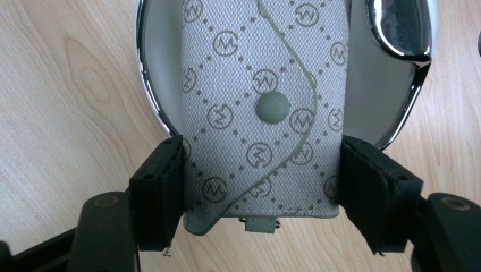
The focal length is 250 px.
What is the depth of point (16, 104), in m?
0.155
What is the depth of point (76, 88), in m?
0.163
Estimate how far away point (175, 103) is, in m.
0.123
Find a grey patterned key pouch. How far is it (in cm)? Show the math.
Position in the image: (264, 47)
Edges: (184, 117), (342, 117)
Apparent span = 342 − 184 = 158 px
True span ≈ 5.2 cm
Depth = focal length × true span ÷ apparent span = 250 × 5.2 ÷ 158 = 8.2 cm
